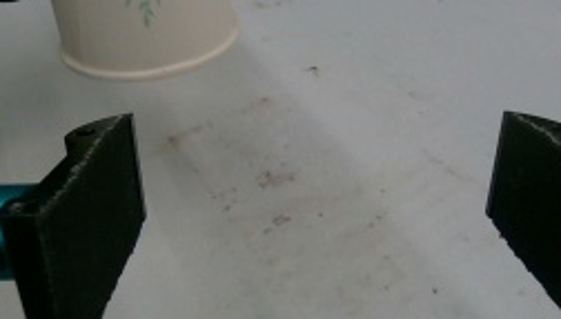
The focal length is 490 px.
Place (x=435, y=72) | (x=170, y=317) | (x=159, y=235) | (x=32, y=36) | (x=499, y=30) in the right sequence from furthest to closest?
(x=32, y=36)
(x=499, y=30)
(x=435, y=72)
(x=159, y=235)
(x=170, y=317)

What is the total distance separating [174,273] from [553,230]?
182 mm

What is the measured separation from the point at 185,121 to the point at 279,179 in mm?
84

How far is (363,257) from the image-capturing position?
234mm

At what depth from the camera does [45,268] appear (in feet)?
0.23

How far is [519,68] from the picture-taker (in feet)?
1.14

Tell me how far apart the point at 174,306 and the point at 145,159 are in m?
0.11

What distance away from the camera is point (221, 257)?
239 mm

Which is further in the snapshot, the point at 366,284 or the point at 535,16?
the point at 535,16

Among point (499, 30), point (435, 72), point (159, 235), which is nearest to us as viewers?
point (159, 235)

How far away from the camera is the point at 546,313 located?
0.681ft

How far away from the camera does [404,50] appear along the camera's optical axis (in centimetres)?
37.2

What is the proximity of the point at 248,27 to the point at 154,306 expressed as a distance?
0.873 ft

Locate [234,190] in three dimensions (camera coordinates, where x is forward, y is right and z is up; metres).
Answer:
(0.272, -0.026, -0.018)

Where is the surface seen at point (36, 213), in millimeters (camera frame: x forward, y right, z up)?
(68, -35, -8)

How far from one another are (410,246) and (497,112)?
5.03 inches

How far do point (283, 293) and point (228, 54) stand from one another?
0.723 ft

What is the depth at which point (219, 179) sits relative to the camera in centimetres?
27.9

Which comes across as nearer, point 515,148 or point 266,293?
point 515,148

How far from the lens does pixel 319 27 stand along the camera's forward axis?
40.8 centimetres

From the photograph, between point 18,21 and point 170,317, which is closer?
point 170,317

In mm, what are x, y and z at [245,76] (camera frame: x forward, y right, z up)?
(358, -26, 61)

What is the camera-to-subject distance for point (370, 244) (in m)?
0.24
